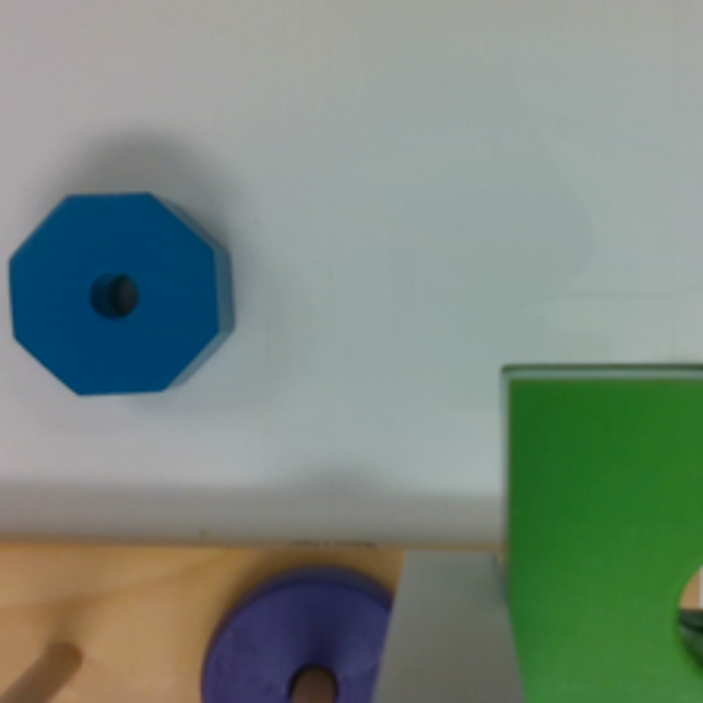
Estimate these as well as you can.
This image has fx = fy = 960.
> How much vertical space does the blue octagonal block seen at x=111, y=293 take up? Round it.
1 in
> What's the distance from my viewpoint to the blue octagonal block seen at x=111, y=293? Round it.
14 in
